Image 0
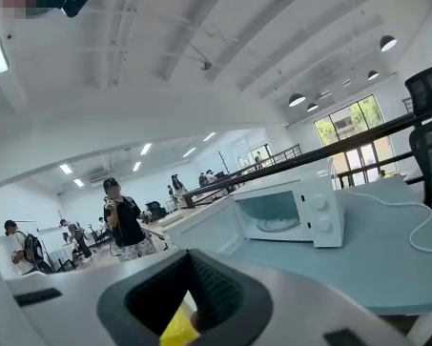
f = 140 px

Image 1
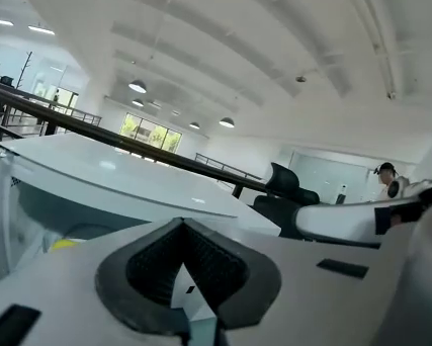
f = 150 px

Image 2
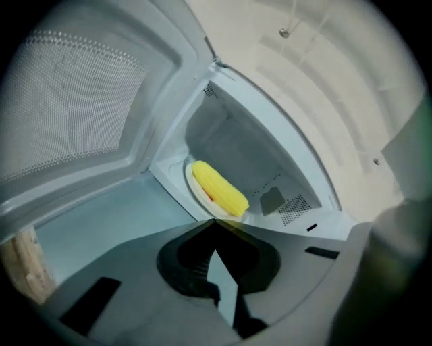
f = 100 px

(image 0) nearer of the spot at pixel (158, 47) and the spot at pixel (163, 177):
spot at pixel (158, 47)
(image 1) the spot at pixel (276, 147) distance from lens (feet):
20.5
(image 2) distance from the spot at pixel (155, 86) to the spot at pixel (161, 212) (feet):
0.7
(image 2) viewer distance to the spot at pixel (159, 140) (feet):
0.6
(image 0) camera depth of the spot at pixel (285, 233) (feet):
1.8
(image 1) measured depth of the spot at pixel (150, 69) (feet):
14.1
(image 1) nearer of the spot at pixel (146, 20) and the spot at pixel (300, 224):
spot at pixel (300, 224)
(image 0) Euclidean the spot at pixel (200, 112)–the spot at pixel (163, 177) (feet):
10.1
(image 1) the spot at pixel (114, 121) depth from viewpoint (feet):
15.3
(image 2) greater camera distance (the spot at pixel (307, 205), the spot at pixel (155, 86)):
spot at pixel (307, 205)
